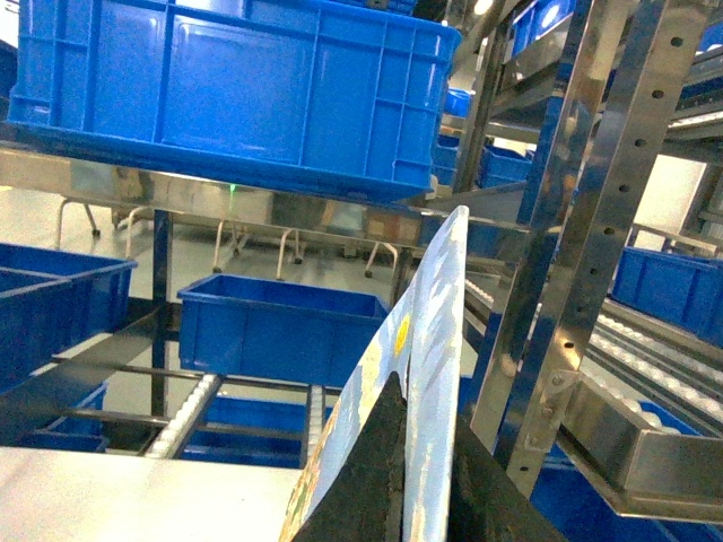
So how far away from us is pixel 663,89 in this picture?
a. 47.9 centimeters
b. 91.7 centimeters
a. 47.9 centimeters
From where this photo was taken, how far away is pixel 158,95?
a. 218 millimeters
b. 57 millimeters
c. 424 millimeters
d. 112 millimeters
c. 424 millimeters
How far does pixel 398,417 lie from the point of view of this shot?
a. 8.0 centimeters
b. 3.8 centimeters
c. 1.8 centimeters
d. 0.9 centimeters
a. 8.0 centimeters
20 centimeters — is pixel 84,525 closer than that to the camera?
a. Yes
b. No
b. No
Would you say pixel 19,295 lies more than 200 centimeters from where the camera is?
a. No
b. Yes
a. No
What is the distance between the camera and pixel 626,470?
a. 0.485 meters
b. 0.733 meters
a. 0.485 meters
